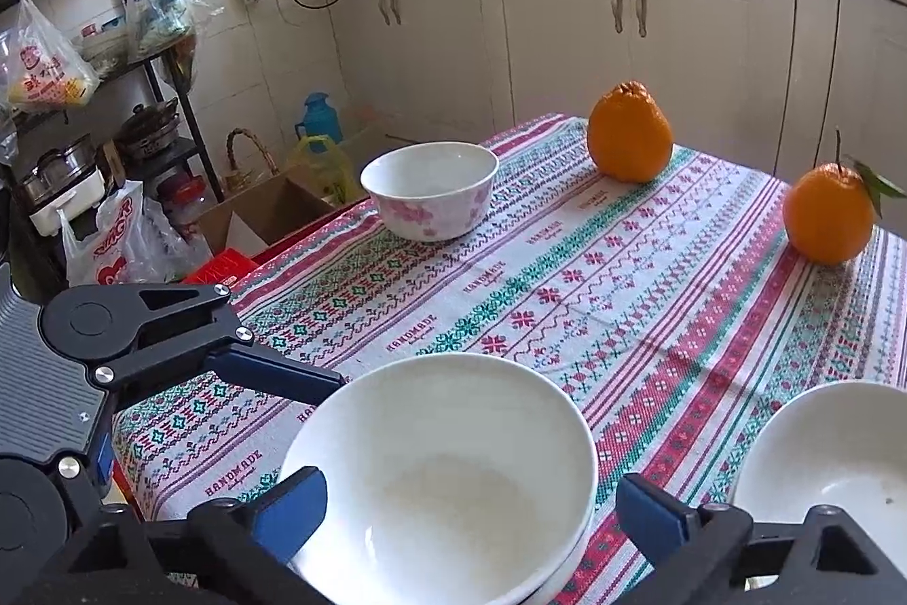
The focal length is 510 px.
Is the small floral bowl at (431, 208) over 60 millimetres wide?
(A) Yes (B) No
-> A
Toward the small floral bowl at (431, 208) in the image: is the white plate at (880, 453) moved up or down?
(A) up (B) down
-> A
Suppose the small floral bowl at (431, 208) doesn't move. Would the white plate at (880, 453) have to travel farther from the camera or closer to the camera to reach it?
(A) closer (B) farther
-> B
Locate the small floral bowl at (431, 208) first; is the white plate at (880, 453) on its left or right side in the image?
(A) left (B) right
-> B
